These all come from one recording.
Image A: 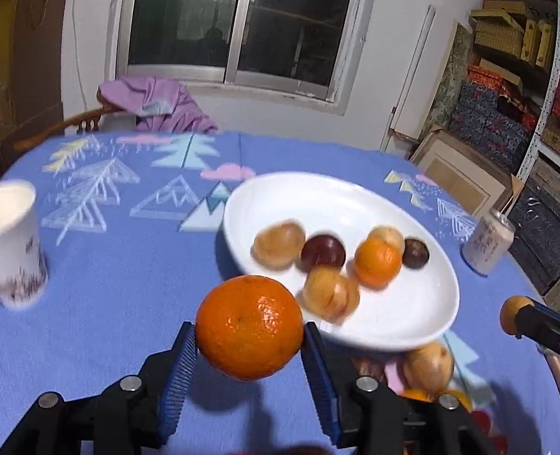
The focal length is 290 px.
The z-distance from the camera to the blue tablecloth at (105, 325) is 6.7 inches.
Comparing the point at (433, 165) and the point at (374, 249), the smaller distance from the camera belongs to the point at (374, 249).
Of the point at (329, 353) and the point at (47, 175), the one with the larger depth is the point at (47, 175).
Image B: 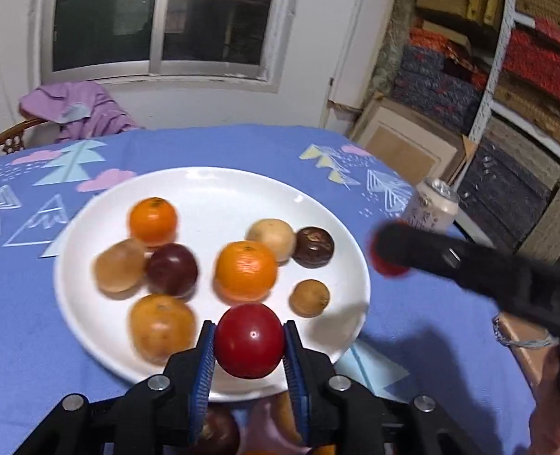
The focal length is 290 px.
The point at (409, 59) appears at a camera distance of 50.3 inches.
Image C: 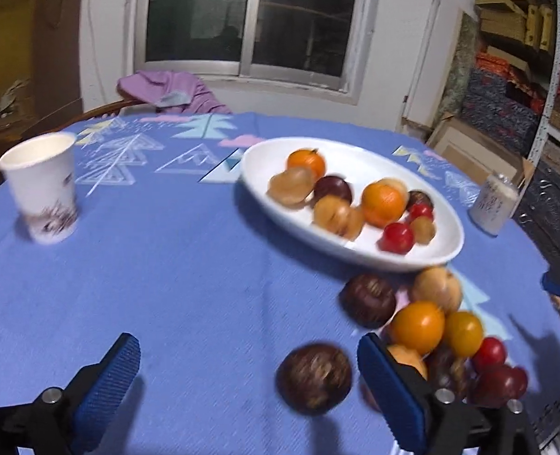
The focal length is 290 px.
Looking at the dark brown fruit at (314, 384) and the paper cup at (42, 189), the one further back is the paper cup.
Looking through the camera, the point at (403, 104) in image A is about 54.0 inches away.
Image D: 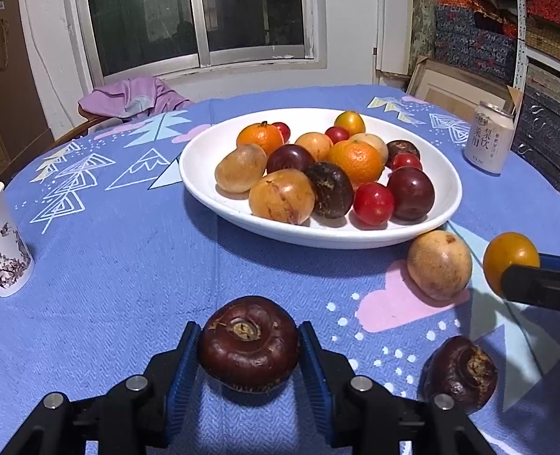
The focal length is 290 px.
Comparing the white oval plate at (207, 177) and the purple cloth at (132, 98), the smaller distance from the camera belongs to the white oval plate.
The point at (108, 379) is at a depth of 4.7 inches.
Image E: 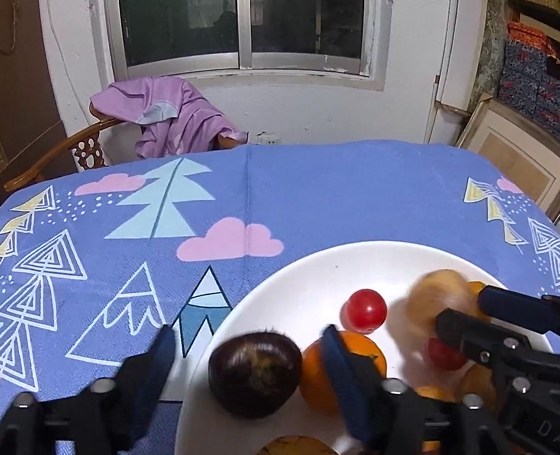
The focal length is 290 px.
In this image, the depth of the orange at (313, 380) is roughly 4.5 inches.
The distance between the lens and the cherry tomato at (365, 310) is 6.4 inches.
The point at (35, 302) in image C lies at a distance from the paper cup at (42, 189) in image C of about 3.5 inches.
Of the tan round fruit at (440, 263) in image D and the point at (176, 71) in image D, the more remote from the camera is the point at (176, 71) in image D.
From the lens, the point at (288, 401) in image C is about 5.2 inches away.
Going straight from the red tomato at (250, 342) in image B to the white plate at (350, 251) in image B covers 7.0 inches.
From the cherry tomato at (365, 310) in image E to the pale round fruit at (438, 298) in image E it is 1.8 inches.
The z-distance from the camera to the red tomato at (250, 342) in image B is 4.0 inches.
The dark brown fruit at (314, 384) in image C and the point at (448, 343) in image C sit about 4.5 inches from each other.
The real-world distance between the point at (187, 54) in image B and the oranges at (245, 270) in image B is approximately 52.7 inches.
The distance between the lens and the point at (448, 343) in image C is 6.6 inches.
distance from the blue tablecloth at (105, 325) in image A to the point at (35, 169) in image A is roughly 12.9 inches
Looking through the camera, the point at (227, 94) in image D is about 49.0 inches away.
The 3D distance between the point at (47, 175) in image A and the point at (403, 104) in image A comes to 63.0 inches.
